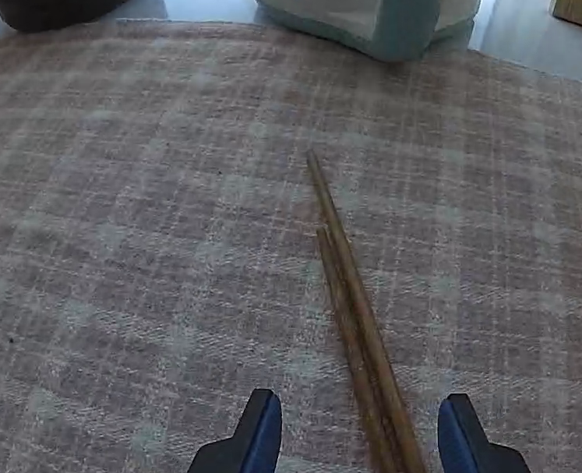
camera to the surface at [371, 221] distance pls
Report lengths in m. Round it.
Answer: 0.21 m, roughly.
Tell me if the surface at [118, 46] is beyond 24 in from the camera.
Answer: no
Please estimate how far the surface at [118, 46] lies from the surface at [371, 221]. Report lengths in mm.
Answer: 224 mm
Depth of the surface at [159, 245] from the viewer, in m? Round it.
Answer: Maybe 0.20 m.
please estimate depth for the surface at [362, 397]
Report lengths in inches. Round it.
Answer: Approximately 6 in.
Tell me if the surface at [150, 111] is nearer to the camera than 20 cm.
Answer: no
